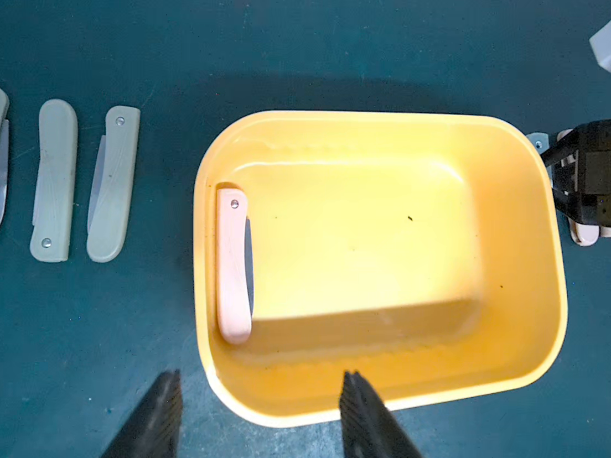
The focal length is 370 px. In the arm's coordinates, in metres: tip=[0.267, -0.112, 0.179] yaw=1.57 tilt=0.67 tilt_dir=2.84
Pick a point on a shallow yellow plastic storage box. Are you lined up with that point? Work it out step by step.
Shallow yellow plastic storage box: at (408, 247)
Where the gripper would land if lowered vertically: (216, 318)
Error right in the image ≈ 0.149 m
Error up in the image ≈ 0.040 m
Image right, in the arm's axes = (cos(yaw), sin(yaw)) = (cos(1.57), sin(1.57)) = (0.001, 1.000)
Image up, in the arm's axes = (-sin(yaw), cos(yaw)) = (-1.000, 0.001)
Move = error right · image right + error up · image up = 0.149 · (0.001, 1.000) + 0.040 · (-1.000, 0.001) = (-0.040, 0.149) m
Goal = tip + move = (0.267, -0.112) + (-0.040, 0.149) = (0.227, 0.037) m
Length of the move = √((-0.040)² + 0.149²) = 0.154 m
Lined up (within 0.02 m)? 0.154 ≥ 0.02, so no
